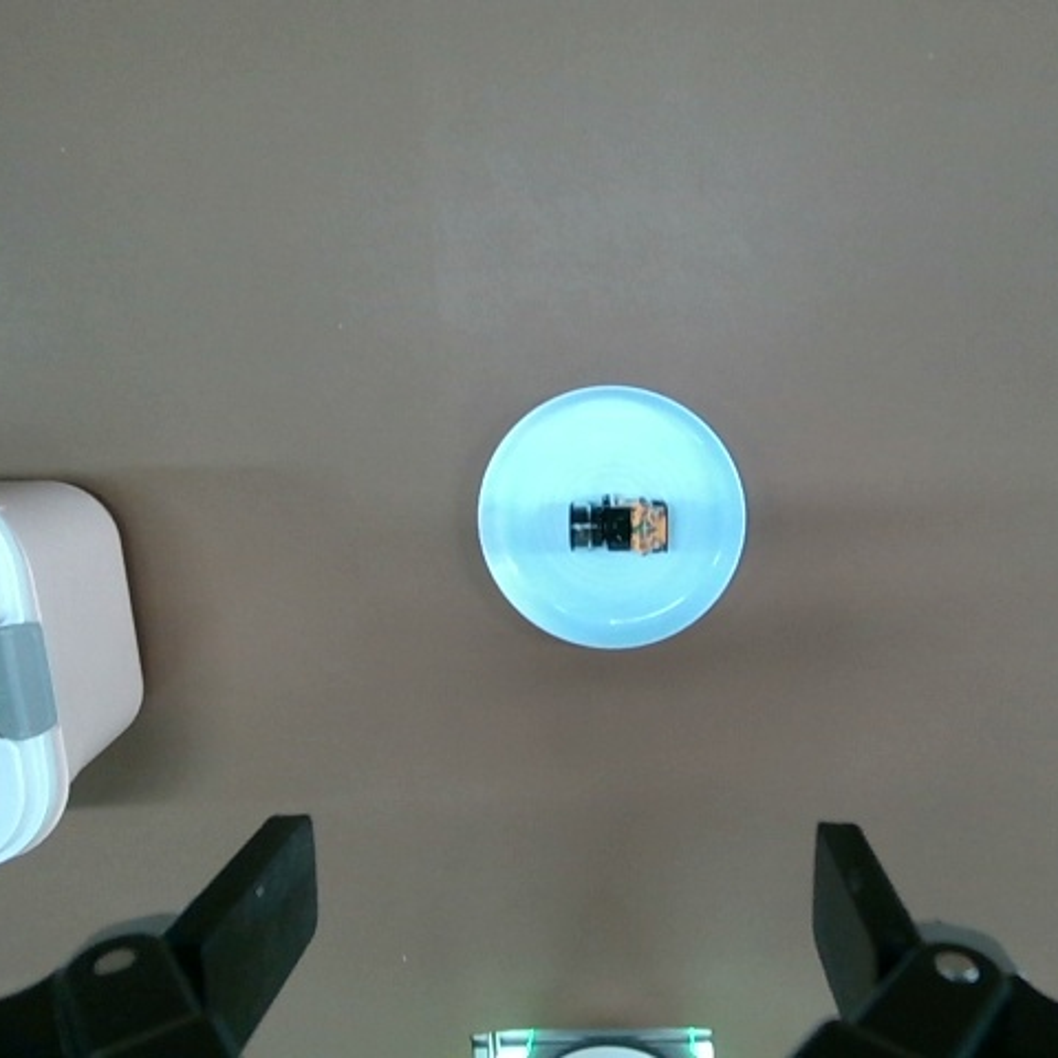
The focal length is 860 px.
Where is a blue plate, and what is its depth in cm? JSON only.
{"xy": [596, 441], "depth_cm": 59.5}
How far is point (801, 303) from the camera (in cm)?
57.5
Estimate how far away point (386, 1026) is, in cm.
68.5
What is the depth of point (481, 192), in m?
0.563
